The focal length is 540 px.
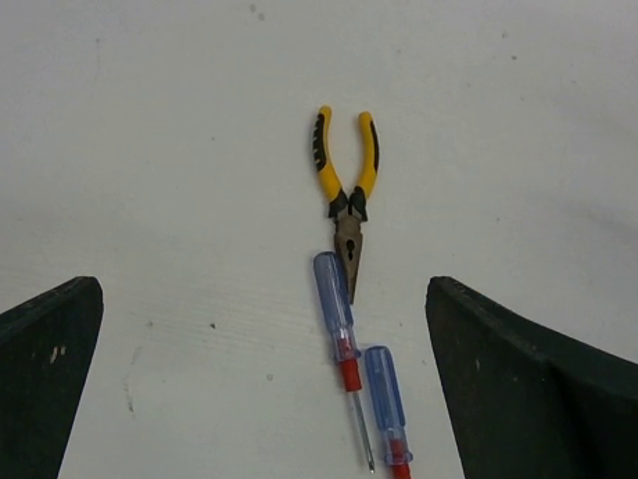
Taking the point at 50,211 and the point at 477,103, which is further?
the point at 477,103

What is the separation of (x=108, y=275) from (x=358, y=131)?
9.23 inches

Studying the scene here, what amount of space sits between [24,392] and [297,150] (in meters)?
0.35

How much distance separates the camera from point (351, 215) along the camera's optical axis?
426 mm

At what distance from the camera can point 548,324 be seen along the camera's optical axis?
46.2cm

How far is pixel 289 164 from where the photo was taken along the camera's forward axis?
43.5 centimetres

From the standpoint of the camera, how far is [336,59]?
479mm

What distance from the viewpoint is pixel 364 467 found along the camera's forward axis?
0.38 metres

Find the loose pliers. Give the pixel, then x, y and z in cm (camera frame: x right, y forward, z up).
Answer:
[350,229], at (2.4, 42.3, 0.8)

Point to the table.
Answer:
(114, 96)

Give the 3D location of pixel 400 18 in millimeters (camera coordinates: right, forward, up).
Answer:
(77, 515, 210)

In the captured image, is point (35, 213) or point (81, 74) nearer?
point (35, 213)

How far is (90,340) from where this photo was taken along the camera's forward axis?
0.14 meters

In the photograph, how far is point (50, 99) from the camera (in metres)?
0.39

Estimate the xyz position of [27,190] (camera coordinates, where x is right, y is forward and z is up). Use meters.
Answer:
(-0.206, 0.368, 0.034)

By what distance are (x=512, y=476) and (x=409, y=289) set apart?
33.7cm

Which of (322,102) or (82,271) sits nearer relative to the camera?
(82,271)

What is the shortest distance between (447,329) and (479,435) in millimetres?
28

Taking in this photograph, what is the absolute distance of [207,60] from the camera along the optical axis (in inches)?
17.34
